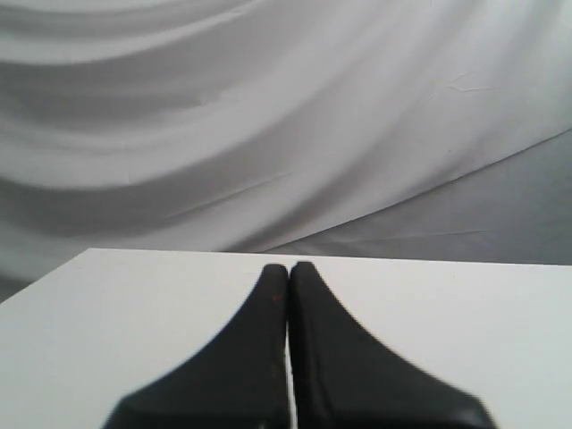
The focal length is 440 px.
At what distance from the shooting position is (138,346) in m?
0.522

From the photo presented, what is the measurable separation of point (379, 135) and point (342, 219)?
26.2 cm

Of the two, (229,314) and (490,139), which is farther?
(490,139)

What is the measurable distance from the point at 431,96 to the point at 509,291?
62.4cm

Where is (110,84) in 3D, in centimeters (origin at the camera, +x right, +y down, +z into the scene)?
(-44.2, -28.0, 112.5)

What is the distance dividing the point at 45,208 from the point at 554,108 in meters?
1.359

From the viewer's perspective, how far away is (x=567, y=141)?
1113 millimetres

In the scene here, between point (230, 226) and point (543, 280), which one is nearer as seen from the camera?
point (543, 280)

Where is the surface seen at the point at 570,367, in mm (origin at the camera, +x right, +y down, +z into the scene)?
(286, 173, 443)

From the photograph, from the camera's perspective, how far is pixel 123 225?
49.71 inches

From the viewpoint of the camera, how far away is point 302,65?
108.6 centimetres

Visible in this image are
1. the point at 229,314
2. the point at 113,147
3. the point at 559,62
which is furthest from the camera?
the point at 113,147

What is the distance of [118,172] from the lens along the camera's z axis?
3.937 feet

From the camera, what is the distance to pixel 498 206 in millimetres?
1189

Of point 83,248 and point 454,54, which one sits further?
point 83,248

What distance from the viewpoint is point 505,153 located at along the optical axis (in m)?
1.139

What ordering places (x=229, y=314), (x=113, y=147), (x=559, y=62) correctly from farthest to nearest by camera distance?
1. (x=113, y=147)
2. (x=559, y=62)
3. (x=229, y=314)

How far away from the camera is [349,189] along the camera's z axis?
1210 millimetres

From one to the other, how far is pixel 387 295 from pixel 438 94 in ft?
2.168

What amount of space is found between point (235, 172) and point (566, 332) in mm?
860

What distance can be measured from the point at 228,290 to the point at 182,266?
0.121m

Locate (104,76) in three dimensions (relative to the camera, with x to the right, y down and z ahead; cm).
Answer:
(-45.4, -29.7, 111.6)

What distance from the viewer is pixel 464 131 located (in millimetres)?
1124
